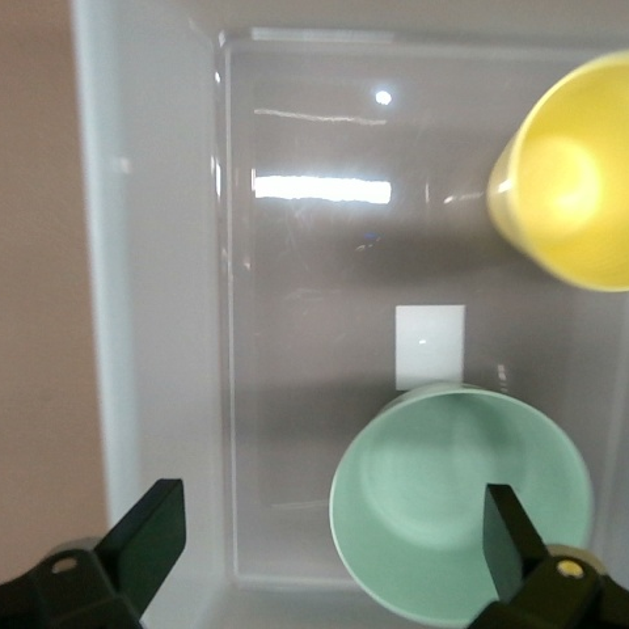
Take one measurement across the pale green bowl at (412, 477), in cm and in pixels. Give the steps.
Actual size: about 11.9 cm
Edge pixels: (348, 568), (557, 425)
Size in the image = sqrt((557 - 348)^2 + (568 - 425)^2) = 253 px
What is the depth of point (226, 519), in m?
0.286
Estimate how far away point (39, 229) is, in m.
0.261
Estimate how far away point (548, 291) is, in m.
0.261
